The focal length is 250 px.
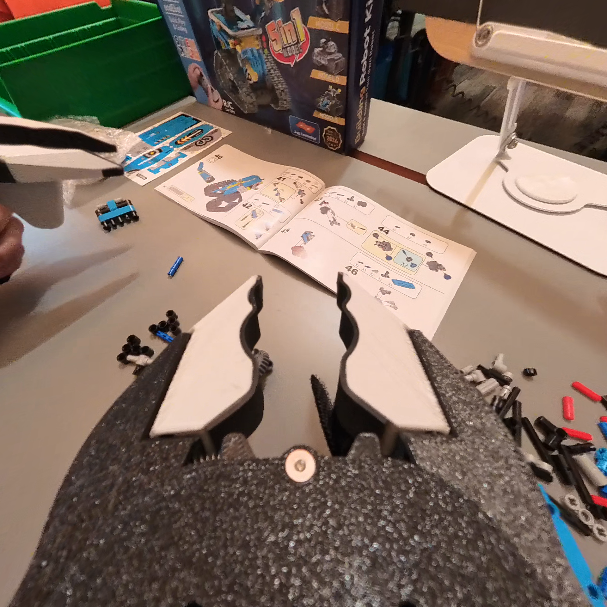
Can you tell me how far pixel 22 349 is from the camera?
22.0 centimetres

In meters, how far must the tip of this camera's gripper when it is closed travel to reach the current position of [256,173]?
0.250

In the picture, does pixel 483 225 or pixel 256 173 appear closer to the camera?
pixel 483 225

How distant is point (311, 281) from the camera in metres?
0.249

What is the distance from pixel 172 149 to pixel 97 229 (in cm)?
17.5

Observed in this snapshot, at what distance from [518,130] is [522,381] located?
2.233m

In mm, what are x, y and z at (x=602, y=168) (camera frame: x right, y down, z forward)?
(378, -170, 322)

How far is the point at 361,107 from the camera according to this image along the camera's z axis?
0.321m

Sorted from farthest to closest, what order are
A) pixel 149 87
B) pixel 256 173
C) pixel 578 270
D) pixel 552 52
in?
pixel 149 87
pixel 256 173
pixel 578 270
pixel 552 52

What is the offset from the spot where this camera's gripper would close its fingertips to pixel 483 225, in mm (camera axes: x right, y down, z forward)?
(198, -70, 127)

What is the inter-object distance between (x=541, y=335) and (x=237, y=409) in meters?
0.258

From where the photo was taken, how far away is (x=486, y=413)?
2.57 inches

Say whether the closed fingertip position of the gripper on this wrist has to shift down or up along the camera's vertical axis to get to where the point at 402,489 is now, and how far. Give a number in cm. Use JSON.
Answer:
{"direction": "down", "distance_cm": 5.0}

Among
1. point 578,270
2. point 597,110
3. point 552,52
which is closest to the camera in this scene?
point 552,52

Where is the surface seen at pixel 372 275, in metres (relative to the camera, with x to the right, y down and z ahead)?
(0.066, -0.027, 0.245)

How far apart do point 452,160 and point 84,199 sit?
48.1 centimetres

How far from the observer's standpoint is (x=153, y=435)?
6.1 centimetres

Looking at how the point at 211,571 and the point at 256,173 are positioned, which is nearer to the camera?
the point at 211,571

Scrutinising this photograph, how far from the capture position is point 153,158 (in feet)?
1.221

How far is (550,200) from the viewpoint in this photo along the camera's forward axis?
0.280 m

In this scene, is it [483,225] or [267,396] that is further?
[483,225]

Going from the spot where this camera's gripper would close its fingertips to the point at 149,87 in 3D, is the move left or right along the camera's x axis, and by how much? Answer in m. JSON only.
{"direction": "left", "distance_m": 0.255}

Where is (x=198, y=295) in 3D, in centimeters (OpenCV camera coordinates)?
(-10.0, -0.8, 24.4)

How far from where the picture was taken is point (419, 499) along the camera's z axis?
4.7cm

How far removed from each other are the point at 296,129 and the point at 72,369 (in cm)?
39.4

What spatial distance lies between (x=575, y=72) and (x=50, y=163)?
361 mm

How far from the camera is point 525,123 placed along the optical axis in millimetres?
1698
